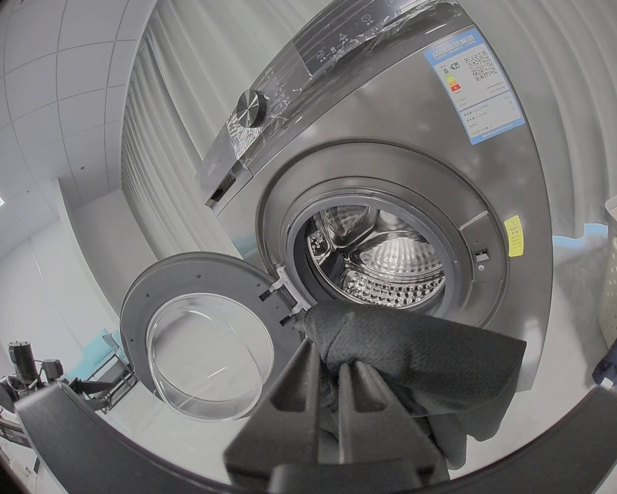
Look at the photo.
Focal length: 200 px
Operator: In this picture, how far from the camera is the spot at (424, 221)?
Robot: Seen from the camera, the spot at (424, 221) lies at a depth of 220mm.
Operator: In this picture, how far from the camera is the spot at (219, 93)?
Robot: Seen from the camera, the spot at (219, 93) lies at a depth of 844mm.
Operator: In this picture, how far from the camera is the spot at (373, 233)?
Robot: Seen from the camera, the spot at (373, 233) lies at a depth of 596mm.
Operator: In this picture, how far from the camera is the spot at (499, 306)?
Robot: Seen from the camera, the spot at (499, 306) lies at a depth of 205mm.
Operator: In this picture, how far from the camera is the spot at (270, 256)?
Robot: Seen from the camera, the spot at (270, 256) lies at a depth of 449mm.
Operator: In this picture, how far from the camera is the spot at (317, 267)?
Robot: Seen from the camera, the spot at (317, 267) lies at a depth of 485mm.
